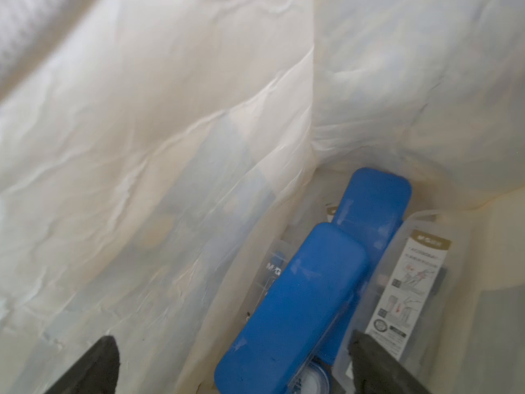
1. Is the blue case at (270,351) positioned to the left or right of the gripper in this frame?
right
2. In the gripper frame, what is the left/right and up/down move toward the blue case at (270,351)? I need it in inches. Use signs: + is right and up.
[1.1, -4.0]
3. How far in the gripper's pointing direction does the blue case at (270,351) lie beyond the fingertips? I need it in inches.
2.8
